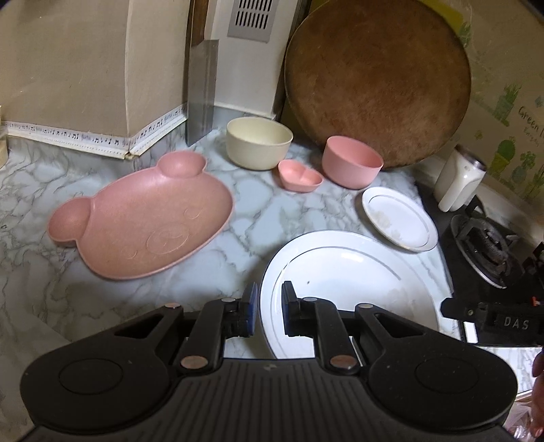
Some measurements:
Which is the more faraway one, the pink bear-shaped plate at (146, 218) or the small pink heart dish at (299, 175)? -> small pink heart dish
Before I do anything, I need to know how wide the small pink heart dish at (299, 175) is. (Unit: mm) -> 73
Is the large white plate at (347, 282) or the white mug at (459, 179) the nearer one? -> large white plate
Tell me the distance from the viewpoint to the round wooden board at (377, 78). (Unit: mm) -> 374
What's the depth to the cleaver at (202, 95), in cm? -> 40.8
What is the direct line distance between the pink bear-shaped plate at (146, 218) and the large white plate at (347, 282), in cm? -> 25.5
